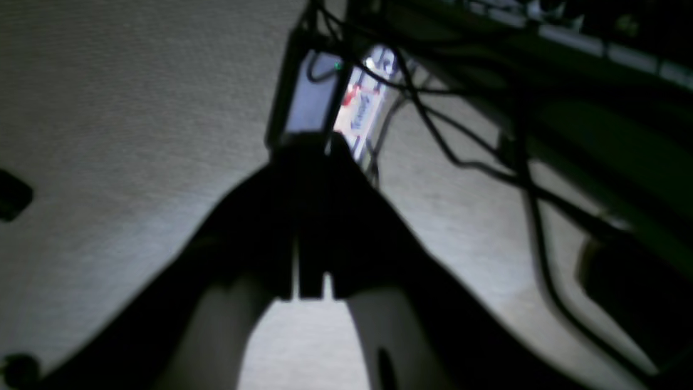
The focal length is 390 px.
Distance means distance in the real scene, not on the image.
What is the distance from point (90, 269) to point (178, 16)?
1.737 feet

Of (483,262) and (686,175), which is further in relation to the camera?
(483,262)

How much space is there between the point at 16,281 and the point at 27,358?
252mm

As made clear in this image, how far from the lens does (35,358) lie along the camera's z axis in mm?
842

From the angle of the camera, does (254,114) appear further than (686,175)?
Yes

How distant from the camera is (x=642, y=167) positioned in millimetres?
185

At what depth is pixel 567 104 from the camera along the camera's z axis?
21.6 cm

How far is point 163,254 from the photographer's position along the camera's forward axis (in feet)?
2.44

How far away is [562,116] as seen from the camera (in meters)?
0.22

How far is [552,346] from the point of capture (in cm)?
118.0

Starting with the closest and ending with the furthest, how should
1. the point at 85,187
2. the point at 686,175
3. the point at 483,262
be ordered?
the point at 686,175 < the point at 85,187 < the point at 483,262

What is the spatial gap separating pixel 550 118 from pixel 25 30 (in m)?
0.65

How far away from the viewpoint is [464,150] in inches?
29.73

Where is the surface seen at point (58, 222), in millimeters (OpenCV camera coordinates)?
(-532, 51, 667)

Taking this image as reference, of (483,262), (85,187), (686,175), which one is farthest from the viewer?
(483,262)

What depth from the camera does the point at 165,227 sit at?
71.1 cm

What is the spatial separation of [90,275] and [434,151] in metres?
0.72

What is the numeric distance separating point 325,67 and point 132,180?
15.40 inches

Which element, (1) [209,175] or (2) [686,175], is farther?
(1) [209,175]

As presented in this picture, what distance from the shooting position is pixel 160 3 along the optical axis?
51.6 cm

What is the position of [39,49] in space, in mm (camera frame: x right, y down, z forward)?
(-441, -209, 516)

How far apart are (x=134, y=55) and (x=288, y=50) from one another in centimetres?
22.7

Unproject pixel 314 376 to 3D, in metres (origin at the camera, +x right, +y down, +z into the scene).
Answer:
(-0.089, 0.492, 1.048)
